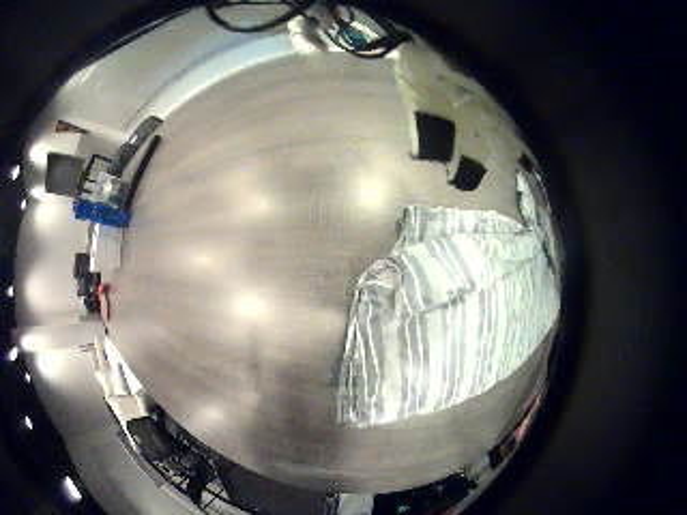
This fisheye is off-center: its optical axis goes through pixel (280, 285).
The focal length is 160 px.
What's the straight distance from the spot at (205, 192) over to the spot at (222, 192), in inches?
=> 1.9
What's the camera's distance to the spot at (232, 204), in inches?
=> 9.0
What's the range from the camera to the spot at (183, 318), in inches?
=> 10.7
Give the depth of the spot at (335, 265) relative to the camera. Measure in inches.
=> 6.9
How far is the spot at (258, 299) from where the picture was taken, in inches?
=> 8.3
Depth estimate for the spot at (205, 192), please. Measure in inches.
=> 10.1
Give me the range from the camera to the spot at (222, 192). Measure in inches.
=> 9.4
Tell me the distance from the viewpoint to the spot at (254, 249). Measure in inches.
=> 8.4
